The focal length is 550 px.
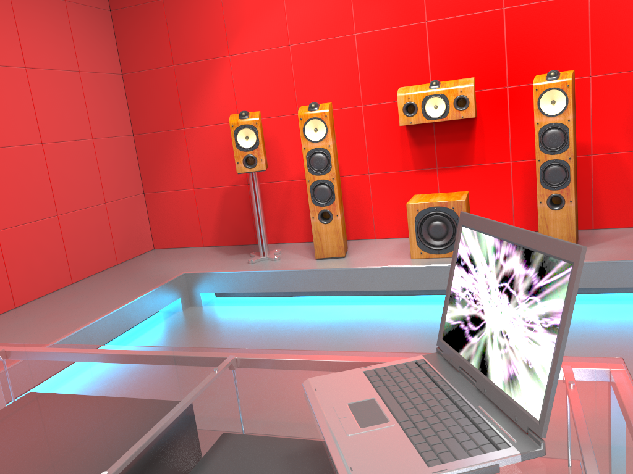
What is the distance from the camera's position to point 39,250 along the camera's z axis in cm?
366

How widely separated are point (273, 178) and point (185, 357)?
10.5 feet

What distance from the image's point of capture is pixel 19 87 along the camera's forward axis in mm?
3573

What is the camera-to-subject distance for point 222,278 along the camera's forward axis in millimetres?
3768

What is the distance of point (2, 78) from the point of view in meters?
3.45

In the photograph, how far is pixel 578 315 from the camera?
9.60 ft

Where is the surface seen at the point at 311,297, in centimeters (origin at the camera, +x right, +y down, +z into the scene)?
(-4, 42, 379)

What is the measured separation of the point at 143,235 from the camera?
185 inches

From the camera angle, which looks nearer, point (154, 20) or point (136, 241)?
point (154, 20)

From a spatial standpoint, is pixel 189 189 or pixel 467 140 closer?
pixel 467 140

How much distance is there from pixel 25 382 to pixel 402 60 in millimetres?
3292

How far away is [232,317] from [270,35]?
2.10 metres

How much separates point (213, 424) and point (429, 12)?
3.45m

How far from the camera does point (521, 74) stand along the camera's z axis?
3611mm

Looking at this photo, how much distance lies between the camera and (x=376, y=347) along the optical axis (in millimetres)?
2830

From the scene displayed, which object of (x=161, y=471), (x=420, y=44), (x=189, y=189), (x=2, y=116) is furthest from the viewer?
(x=189, y=189)

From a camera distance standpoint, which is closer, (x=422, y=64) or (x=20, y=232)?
(x=20, y=232)

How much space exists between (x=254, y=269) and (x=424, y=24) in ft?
6.65

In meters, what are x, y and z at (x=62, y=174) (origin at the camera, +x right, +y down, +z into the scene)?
(-1.80, -0.45, 3.89)

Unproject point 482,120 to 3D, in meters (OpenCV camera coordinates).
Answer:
(1.14, -0.80, 3.75)

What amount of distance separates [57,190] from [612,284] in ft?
11.8

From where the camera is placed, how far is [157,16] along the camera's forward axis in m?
4.33

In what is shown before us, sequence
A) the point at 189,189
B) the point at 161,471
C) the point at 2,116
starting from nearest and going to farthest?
1. the point at 161,471
2. the point at 2,116
3. the point at 189,189
